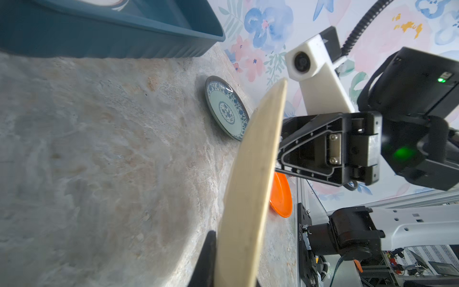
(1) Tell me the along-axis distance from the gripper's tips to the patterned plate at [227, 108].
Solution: Looks like 297 mm.
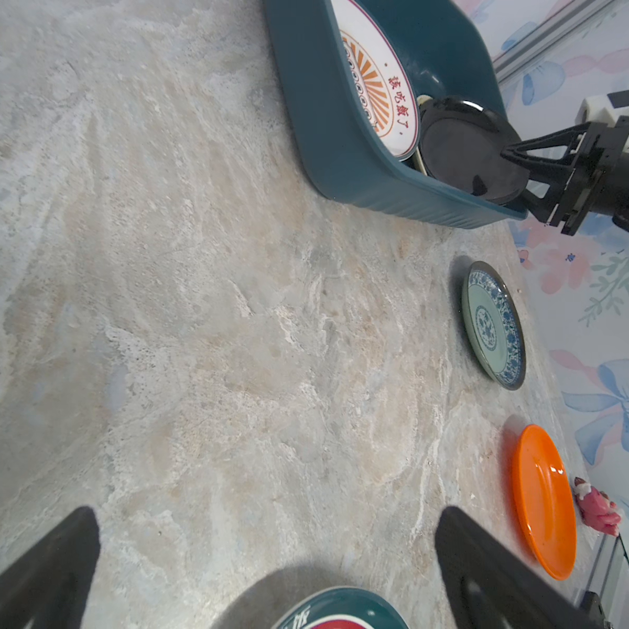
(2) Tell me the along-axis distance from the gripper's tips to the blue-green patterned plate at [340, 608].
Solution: Looks like 45 mm.
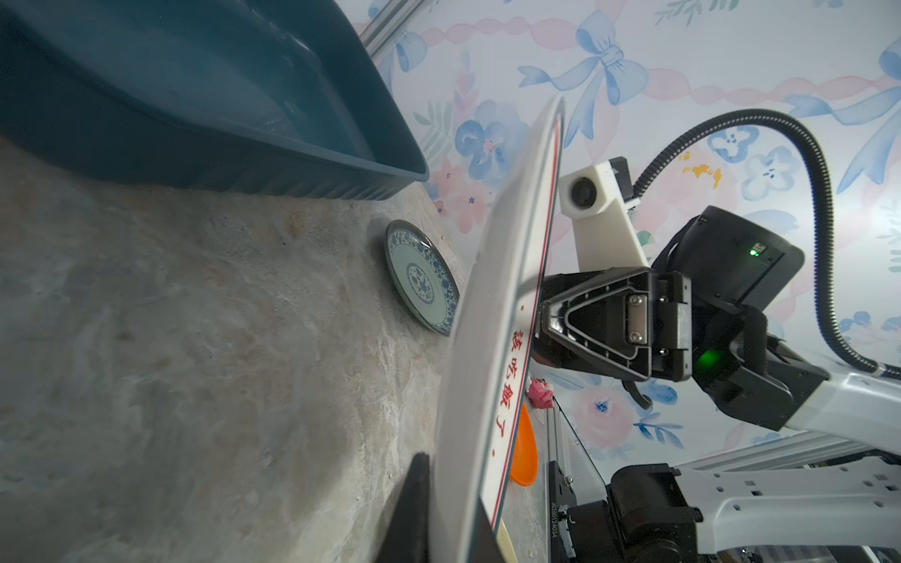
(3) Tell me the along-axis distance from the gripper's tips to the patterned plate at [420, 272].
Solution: Looks like 307 mm.
